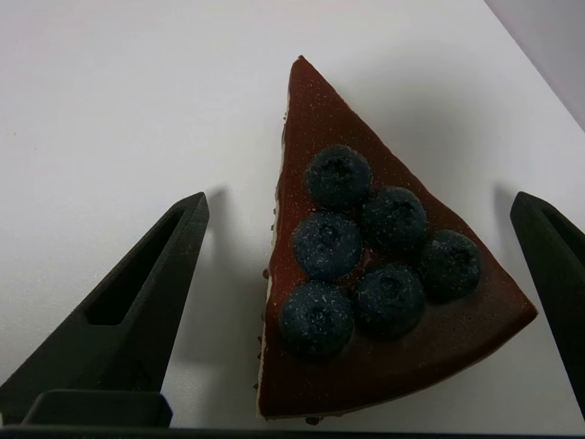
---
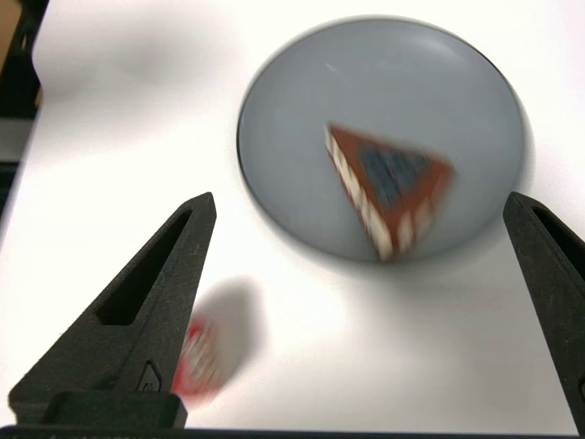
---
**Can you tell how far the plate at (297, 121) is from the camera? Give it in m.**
0.341

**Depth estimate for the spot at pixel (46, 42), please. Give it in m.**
0.376

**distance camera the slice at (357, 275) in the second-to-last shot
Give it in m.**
0.099

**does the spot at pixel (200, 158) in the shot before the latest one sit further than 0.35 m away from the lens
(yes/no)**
no

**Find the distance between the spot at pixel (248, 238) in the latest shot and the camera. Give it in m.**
0.319

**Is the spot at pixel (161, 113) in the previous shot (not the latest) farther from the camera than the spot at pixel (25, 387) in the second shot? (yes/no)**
yes

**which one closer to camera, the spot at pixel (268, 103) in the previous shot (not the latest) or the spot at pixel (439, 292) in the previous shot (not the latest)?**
spot at pixel (439, 292) in the previous shot (not the latest)

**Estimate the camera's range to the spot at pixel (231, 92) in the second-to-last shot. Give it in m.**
0.171

